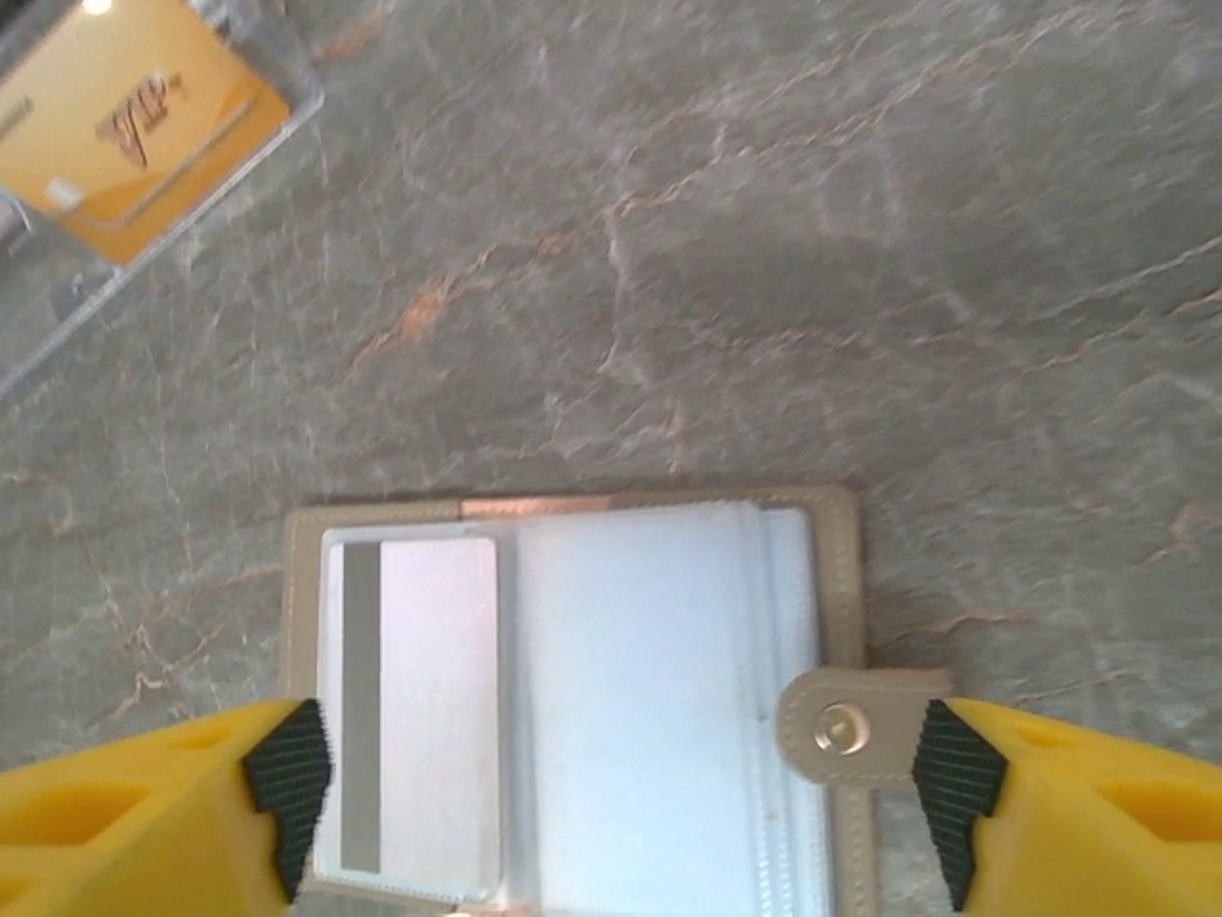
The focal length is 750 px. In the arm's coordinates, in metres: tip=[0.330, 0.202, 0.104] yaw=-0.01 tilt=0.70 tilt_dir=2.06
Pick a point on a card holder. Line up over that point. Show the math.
Card holder: pixel (650, 707)
Where the gripper would land: (754, 659)
Error right in the image ~ -0.025 m
Error up in the image ~ -0.012 m
Image right, in the arm's axes = (cos(yaw), sin(yaw)) = (cos(-0.01), sin(-0.01)) = (1.000, -0.010)
Image up, in the arm's axes = (-sin(yaw), cos(yaw)) = (0.010, 1.000)
Move = error right * image right + error up * image up = -0.025 * (1.000, -0.010) + (-0.012) * (0.010, 1.000) = (-0.025, -0.012) m
New position = tip + move = (0.330, 0.202) + (-0.025, -0.012) = (0.305, 0.190) m
Length of the move = sqrt((-0.025)**2 + (-0.012)**2) = 0.028 m
Already lined up (within 0.02 m)? 0.028 >= 0.02, so no
